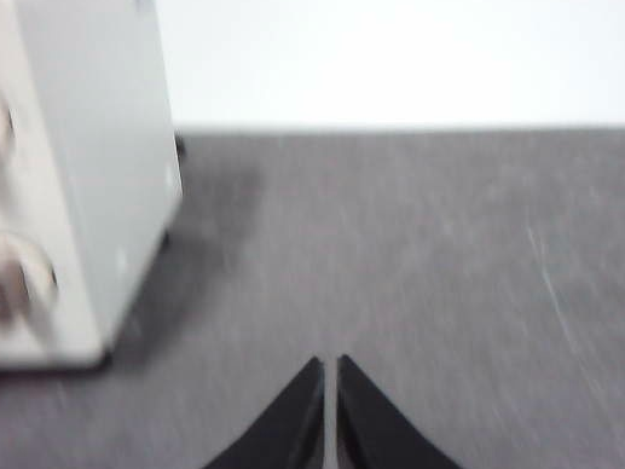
Distance between the spot at [40, 113] and the spot at [5, 32] please
Give it in cm. Tell me briefly. -> About 3.2 cm.
Estimate the extra distance from the camera to the spot at [202, 151] compared with the spot at [82, 232]. Give it in cm. Tell me briefly. -> 38.1 cm farther.
camera distance: the spot at [90, 403] less than the spot at [5, 32]? -> No
depth from camera for the spot at [61, 450]
Give it in cm. Tell me briefly. -> I'd estimate 27.1 cm.
Find the distance between the spot at [40, 113] and the camera. Give it in cm. Tell me briefly. -> It's 22.7 cm away.
